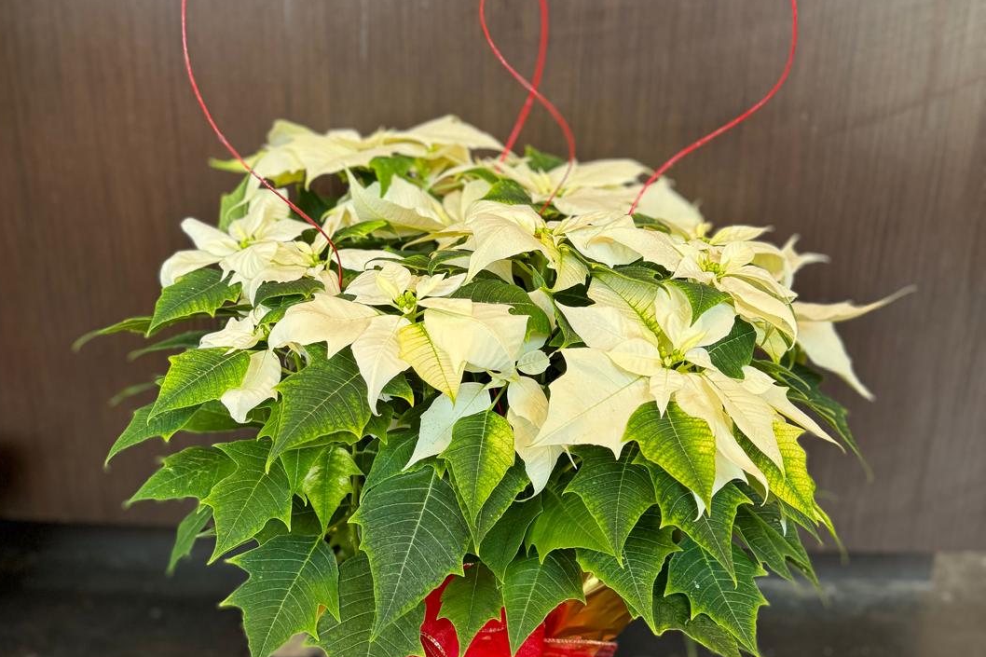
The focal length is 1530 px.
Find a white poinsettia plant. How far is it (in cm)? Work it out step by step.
Location: (481, 397)
Edges: (99, 332), (844, 427)
Size in the image = √((844 − 99)² + (427 − 332)²) = 751 px
Physical size ≈ 45.0 cm
Distance from the camera = focal length × physical size ÷ size in the image = 1530 × 45.0 ÷ 751 = 91.7 cm
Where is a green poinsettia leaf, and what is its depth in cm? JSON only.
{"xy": [364, 642], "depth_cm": 92.5}
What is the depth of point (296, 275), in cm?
94.2
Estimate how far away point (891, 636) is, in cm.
138.5
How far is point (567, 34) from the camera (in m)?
1.257
